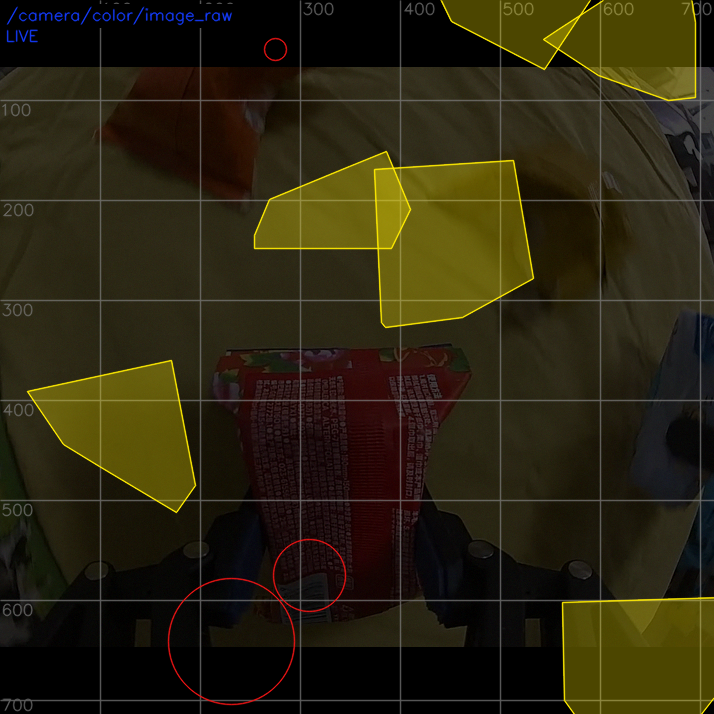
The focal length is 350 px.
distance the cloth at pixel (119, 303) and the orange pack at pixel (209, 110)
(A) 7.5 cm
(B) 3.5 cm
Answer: A
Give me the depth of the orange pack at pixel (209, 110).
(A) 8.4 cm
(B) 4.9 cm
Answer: A
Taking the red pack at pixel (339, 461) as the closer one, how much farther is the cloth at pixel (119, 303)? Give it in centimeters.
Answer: 2.2 cm.
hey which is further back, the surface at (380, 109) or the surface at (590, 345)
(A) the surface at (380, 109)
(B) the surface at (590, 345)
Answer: B
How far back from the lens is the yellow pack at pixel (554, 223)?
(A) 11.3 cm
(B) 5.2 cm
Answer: A
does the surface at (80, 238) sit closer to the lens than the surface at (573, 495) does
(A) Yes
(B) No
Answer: A
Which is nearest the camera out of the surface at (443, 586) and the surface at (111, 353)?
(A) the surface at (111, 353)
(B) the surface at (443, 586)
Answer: B
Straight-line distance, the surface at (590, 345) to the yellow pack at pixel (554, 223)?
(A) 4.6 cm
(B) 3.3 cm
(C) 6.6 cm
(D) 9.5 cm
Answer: C
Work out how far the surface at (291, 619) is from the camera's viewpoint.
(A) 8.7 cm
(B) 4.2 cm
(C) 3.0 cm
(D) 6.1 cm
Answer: A
